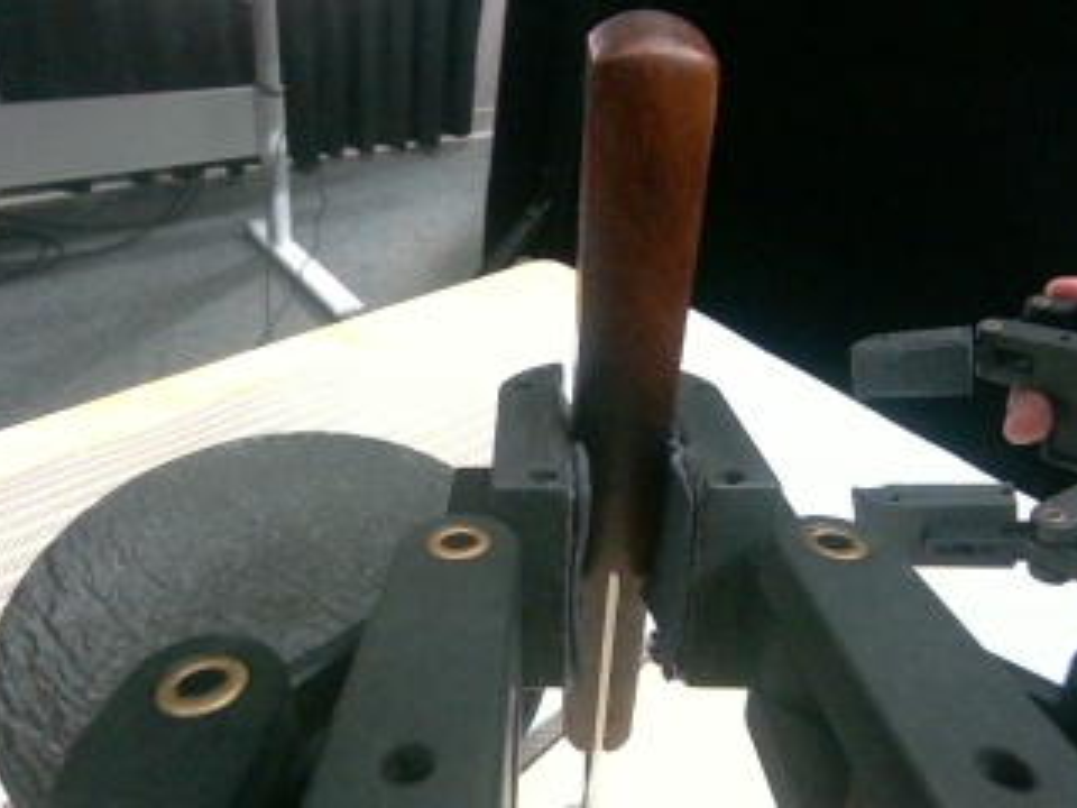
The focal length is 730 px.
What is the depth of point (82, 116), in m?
1.398
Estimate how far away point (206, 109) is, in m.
1.548
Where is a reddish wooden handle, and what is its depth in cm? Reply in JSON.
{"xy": [651, 82], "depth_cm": 6.7}
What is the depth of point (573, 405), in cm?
8.8
